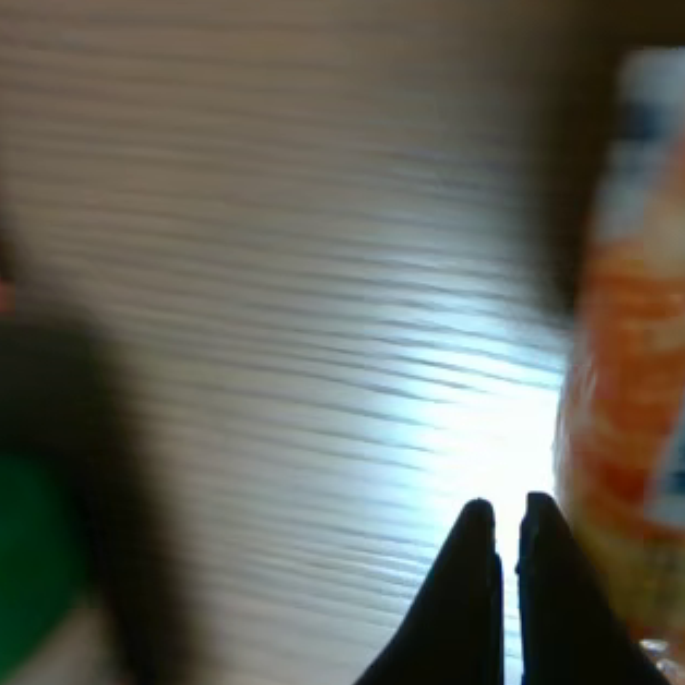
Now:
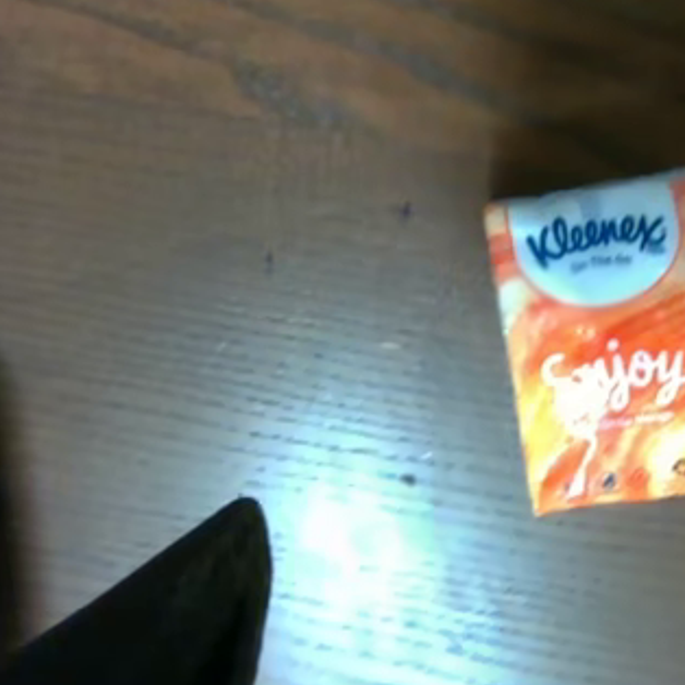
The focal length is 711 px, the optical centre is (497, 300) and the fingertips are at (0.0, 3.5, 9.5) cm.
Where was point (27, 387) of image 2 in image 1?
[153, 374]
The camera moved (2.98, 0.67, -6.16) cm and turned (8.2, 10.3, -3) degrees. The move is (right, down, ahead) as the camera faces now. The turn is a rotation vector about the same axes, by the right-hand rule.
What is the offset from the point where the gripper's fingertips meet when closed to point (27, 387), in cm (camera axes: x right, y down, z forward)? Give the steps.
Match in image 1: (153, 374)
Lens distortion: small
With the camera's turn undone = (153, 374) rotated by (-8.2, -10.3, 3) degrees = (-41, 470)
Shift in y = 470 - 387 = 83 px
Pixels from centre = 470 - 300 = 170 px
Depth = (focal length * move down - pixels from centre * move ahead) / shift = (711 * 0.67 - 170 * (-6.16)) / 83 = (476.37 - (-1047.2)) / 83 = 1523.57 / 83 = 18.4 cm
Right of the camera = (x - centre x) * depth / focal length = (27 - 497) * 18.4 / 711 = -12.2 cm
Down from the camera = (y - centre y) * depth / focal length = (387 - 300) * 18.4 / 711 = 2.3 cm
From the fingertips = (right, down, depth) - fingertips = (-12.2, 2.3, 18.4) - (0.0, 3.5, 9.5) = (-12.2, -1.2, 8.9) cm
Would closing now pinch that exact spot? no
